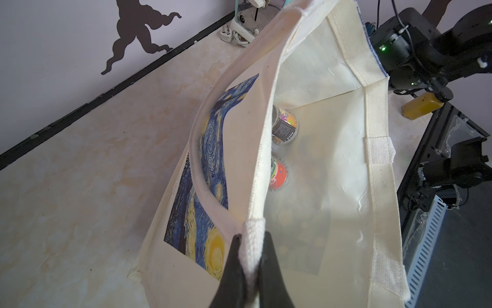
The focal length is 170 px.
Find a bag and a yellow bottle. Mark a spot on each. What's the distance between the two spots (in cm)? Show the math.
Bag: at (308, 67), depth ≈ 26.8 cm
Yellow bottle: at (424, 104), depth ≈ 51.3 cm
Gap across the image ≈ 43.6 cm
Depth gap = 51.3 - 26.8 = 24.5 cm
Distance = sqrt(gap across the image^2 + depth gap^2) = sqrt(43.6^2 + 24.5^2) = 50.0 cm
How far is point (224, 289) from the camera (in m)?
0.061
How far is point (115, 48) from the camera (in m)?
0.408
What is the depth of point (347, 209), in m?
0.266
